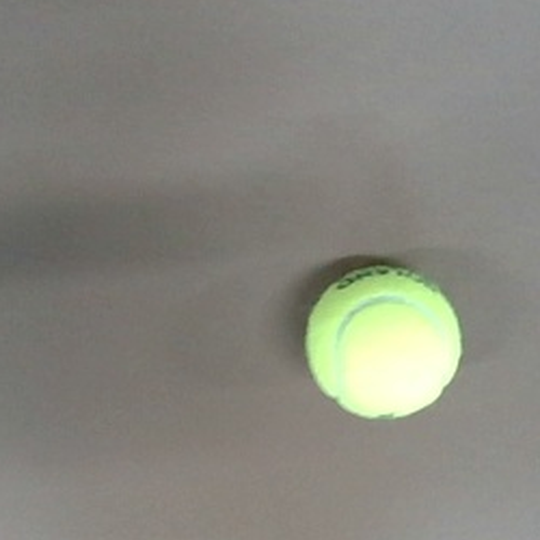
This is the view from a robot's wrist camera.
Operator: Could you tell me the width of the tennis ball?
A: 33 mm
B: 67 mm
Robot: B
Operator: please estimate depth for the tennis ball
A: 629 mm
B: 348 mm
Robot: B
